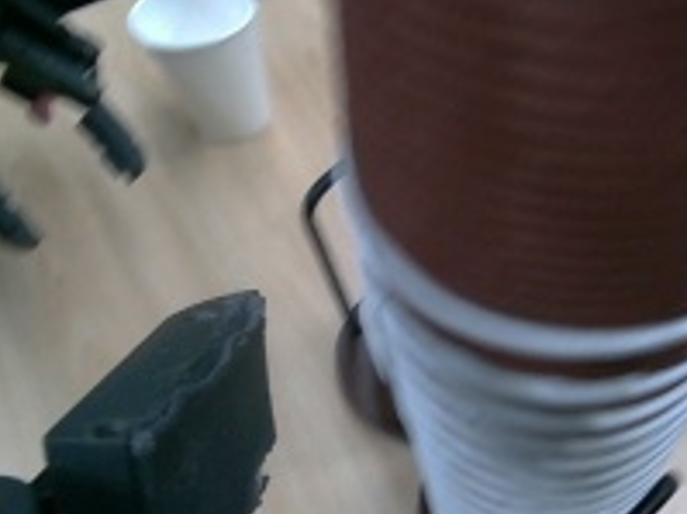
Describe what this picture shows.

A stack of upside-down paper cups, with a ribbed brown one on top, stands by a black wire frame on a light wooden surface, with a separate white cup and black gripper parts nearby.

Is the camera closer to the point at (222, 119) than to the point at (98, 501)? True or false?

False

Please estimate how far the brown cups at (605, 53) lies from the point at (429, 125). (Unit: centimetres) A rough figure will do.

Around 3 cm

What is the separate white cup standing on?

The light wooden surface

